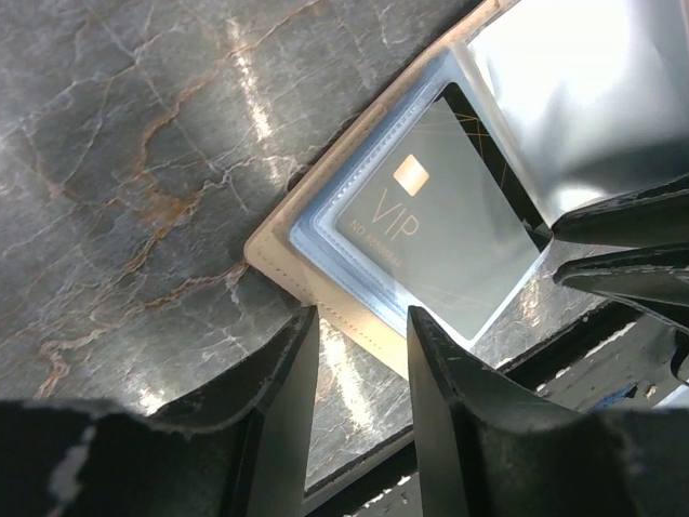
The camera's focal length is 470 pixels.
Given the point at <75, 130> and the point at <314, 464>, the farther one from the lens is the point at <314, 464>.
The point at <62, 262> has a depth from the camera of 11.5 cm.
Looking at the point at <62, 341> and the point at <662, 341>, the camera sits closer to the point at <62, 341>.
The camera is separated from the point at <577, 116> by 15.5 cm.
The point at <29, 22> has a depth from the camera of 9.4 cm.
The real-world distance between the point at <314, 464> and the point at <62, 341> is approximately 11.1 cm.
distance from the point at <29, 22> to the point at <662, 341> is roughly 35.8 cm
